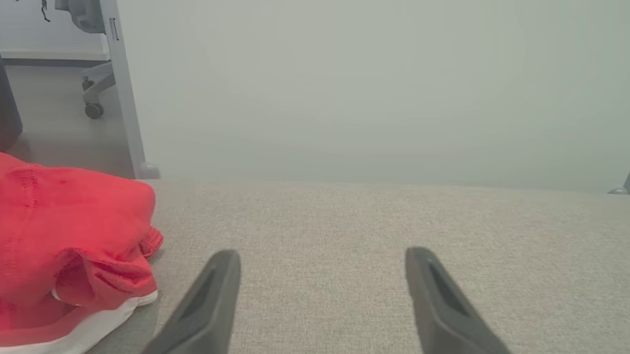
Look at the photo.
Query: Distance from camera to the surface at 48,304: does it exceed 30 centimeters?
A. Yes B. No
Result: B
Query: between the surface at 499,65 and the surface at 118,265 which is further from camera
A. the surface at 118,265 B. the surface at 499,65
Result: B
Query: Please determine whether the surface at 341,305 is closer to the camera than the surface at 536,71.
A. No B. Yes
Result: B
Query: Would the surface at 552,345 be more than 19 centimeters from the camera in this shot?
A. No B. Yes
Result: B
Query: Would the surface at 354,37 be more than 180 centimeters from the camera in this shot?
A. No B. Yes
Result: A
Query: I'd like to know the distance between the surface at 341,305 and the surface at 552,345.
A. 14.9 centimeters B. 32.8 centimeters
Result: A
